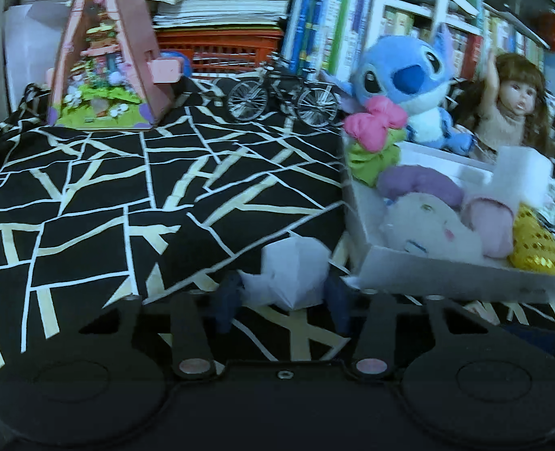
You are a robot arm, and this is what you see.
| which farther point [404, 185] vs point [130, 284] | Point [404, 185] |
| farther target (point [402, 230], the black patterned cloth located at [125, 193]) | The black patterned cloth located at [125, 193] |
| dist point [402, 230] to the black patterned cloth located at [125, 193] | 22.3 cm |
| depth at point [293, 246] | 14.9 cm |
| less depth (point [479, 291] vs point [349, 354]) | Point [349, 354] |
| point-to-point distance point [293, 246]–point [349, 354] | 6.6 cm |
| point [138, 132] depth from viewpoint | 35.4 cm |
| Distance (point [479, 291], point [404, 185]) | 11.2 cm |
